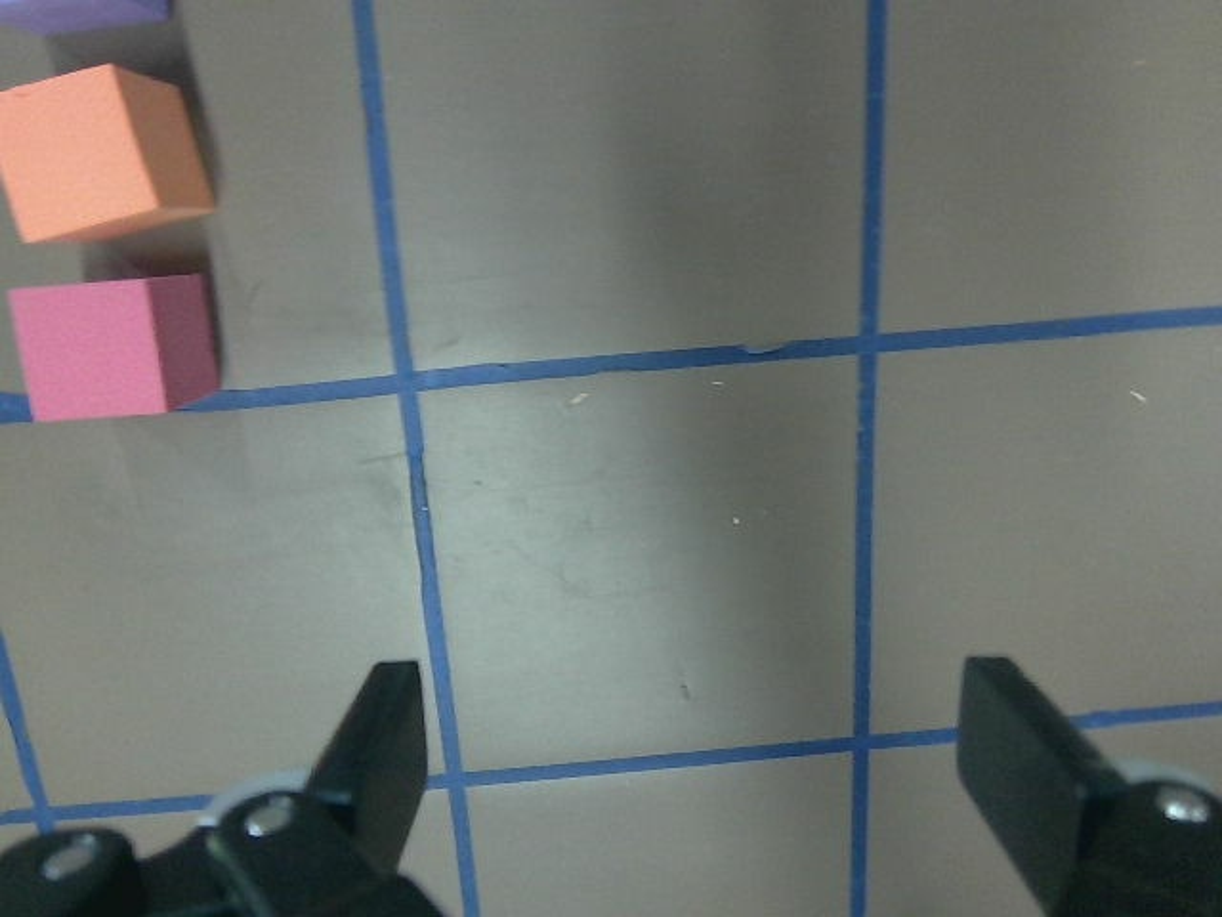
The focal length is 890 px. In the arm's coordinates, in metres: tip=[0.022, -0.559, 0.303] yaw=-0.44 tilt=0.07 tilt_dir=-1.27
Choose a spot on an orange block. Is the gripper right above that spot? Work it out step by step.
Orange block: at (100, 153)
Where the gripper would land: (632, 376)
Gap right in the image ≈ -0.220 m
Gap up in the image ≈ 0.110 m
Image right, in the arm's axes = (cos(yaw), sin(yaw)) = (cos(-0.44), sin(-0.44)) = (0.905, -0.426)
Image up, in the arm's axes = (-sin(yaw), cos(yaw)) = (0.426, 0.905)
Move = gap right · image right + gap up · image up = -0.220 · (0.905, -0.426) + 0.110 · (0.426, 0.905) = (-0.152, 0.193) m
Goal = tip + move = (0.022, -0.559) + (-0.152, 0.193) = (-0.130, -0.366) m
Distance to move = √((-0.152)² + 0.193²) = 0.246 m
Lined up (within 0.02 m)? 0.246 ≥ 0.02, so no
